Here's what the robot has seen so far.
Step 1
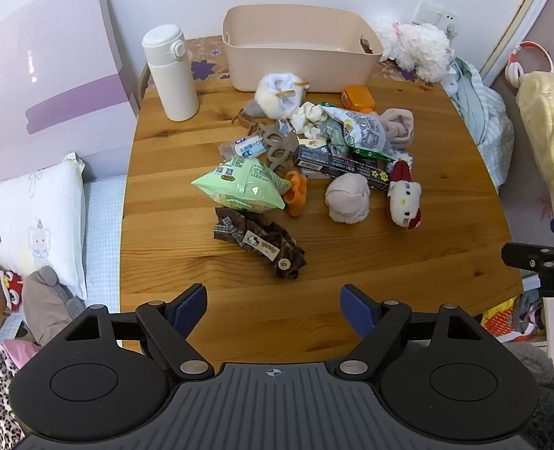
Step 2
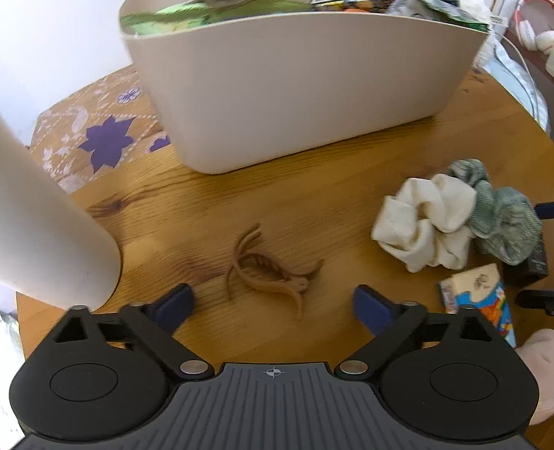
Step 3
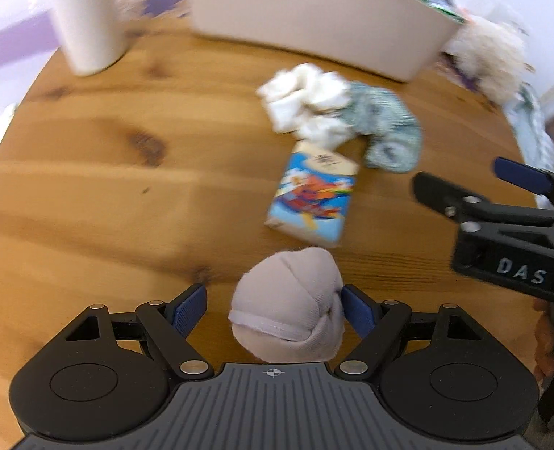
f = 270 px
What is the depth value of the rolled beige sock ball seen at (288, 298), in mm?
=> That's 113 millimeters.
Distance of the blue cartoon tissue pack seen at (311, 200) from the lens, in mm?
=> Roughly 166 millimeters from the viewpoint.
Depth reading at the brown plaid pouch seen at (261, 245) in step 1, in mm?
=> Close to 347 millimeters.
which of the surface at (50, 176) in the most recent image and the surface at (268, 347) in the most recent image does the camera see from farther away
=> The surface at (50, 176) in the most recent image is further away.
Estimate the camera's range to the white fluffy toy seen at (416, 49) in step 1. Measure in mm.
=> Maybe 496 millimeters.
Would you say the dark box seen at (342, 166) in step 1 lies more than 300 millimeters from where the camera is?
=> yep
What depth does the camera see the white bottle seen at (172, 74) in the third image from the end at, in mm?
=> It's about 359 millimeters away.
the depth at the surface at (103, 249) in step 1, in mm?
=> I'd say 725 millimeters.
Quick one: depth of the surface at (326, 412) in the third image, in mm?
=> About 46 millimeters.
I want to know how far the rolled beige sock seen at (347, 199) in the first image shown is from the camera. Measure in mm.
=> 363 millimeters.
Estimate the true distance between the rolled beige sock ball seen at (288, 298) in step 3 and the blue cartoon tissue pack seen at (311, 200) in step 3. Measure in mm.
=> The distance is about 73 millimeters.
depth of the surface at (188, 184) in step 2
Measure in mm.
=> 185 millimeters from the camera.
